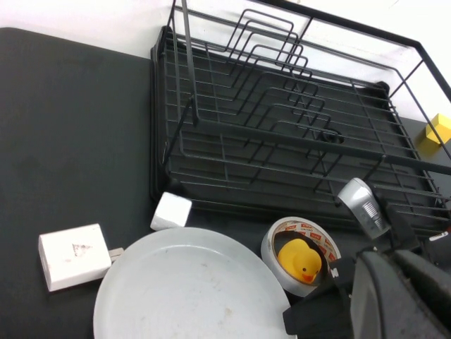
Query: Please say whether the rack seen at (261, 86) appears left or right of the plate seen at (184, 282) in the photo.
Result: Right.
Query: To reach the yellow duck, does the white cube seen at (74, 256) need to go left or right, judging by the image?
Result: Right.
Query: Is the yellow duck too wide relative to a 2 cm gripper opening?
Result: Yes.
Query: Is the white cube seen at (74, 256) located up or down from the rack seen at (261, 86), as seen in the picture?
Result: Down.
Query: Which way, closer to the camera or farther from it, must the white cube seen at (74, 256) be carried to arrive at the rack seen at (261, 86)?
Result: Farther.
